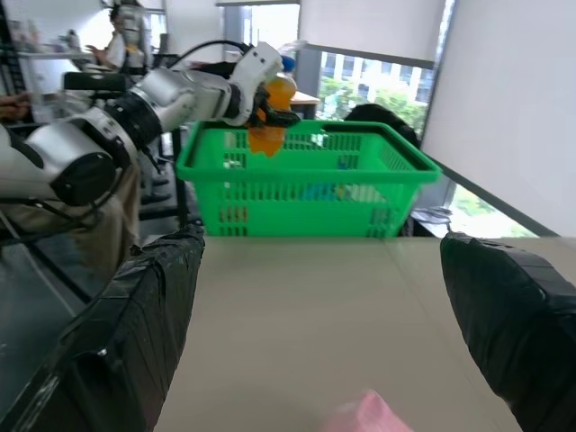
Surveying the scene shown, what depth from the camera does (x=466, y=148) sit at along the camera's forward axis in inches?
39.80

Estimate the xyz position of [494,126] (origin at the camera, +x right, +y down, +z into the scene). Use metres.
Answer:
(0.546, -0.233, 0.920)

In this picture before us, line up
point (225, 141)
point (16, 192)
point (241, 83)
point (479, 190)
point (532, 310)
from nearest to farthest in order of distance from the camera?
point (532, 310)
point (16, 192)
point (241, 83)
point (225, 141)
point (479, 190)

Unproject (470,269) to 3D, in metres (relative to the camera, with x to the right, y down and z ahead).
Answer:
(0.045, 0.013, 0.085)

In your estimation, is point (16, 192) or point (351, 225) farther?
point (351, 225)

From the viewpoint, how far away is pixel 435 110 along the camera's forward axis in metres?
1.13

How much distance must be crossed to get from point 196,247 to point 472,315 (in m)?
0.07

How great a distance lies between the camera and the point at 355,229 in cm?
58.3

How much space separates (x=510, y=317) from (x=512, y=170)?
968mm

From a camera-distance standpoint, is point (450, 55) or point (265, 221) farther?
point (450, 55)

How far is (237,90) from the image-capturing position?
470 mm

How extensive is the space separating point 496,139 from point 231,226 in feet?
2.47

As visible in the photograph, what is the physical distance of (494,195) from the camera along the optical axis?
3.034 ft

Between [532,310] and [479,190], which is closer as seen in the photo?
[532,310]

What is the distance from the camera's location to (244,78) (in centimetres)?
47.6

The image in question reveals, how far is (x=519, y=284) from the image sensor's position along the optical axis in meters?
0.07

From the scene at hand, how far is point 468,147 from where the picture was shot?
100.3cm

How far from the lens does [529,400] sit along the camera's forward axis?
0.07 meters

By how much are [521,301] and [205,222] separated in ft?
1.69

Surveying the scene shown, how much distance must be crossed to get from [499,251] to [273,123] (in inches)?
20.02

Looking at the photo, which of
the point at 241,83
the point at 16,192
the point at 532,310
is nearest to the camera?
the point at 532,310

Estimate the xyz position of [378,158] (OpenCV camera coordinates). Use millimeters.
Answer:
(195, -118, 739)

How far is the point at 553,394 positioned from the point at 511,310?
1.5cm
